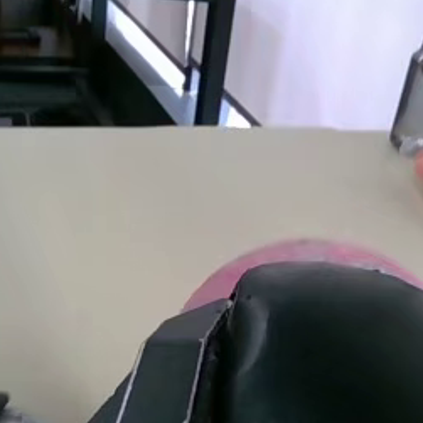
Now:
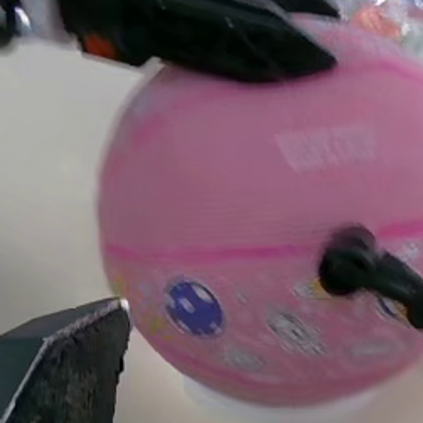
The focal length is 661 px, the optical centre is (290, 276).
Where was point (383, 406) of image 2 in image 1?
out of view
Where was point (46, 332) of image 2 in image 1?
on the gripper
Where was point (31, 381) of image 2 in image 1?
on the gripper
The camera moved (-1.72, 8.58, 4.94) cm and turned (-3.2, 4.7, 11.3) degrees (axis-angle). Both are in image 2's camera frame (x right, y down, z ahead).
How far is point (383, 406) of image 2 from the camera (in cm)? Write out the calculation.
Same point in image 1: out of view, so can't triangulate
Depth by eye ≈ 33.2 cm
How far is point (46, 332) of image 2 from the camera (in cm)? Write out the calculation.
Same point in image 1: it moves with the camera, so can't triangulate
Depth by eye ≈ 7.8 cm
